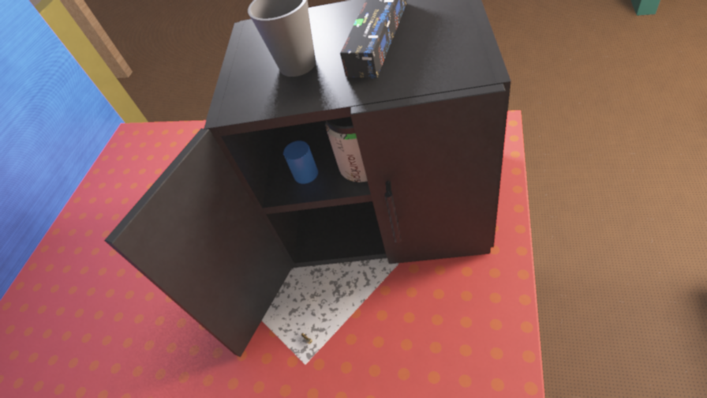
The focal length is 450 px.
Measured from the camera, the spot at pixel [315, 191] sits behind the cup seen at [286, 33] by 16.1 centimeters.
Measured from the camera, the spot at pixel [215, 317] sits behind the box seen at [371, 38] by 11.4 centimeters.
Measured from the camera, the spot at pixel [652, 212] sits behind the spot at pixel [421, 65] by 107.6 centimeters.
